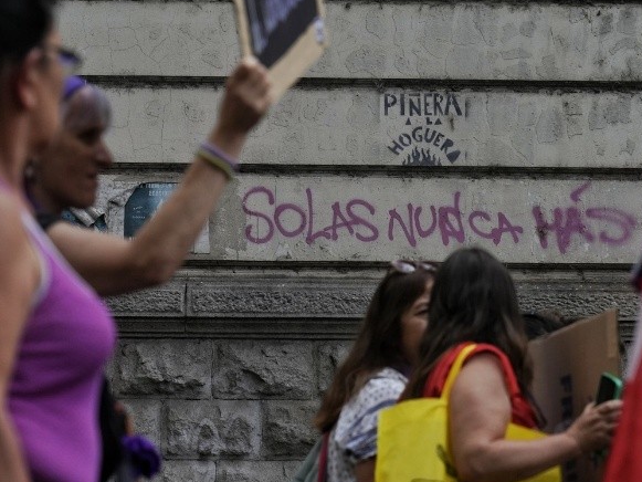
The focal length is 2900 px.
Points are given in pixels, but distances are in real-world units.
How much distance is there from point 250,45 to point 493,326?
2.81m

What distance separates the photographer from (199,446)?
14.5 meters

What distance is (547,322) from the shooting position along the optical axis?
9.61 meters

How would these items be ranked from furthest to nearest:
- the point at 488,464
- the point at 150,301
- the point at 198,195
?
the point at 150,301 → the point at 488,464 → the point at 198,195

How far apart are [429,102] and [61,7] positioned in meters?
1.98

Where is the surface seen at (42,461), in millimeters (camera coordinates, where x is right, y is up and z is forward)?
(-378, -299, 3943)

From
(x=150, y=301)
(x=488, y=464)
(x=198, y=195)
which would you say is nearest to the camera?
(x=198, y=195)

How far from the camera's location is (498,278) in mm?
7629

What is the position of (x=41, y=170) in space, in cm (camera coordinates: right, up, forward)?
(-55, 14, 577)

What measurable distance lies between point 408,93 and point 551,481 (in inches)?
313

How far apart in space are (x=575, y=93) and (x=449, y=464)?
27.1 ft

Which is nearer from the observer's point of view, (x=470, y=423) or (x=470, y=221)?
(x=470, y=423)

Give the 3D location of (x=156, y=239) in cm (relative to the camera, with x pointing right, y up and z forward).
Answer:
(-28, 0, 495)

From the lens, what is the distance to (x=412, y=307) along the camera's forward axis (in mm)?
8666

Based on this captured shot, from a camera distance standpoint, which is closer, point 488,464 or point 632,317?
point 488,464

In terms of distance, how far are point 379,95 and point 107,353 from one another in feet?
36.4

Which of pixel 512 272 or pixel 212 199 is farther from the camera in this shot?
pixel 512 272

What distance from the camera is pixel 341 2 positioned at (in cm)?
1527

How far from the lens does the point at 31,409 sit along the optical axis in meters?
3.95

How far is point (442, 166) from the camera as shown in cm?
1511

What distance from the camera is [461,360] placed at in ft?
23.8

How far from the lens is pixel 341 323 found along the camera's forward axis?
14.6 m

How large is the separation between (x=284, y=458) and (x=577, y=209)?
2063 mm
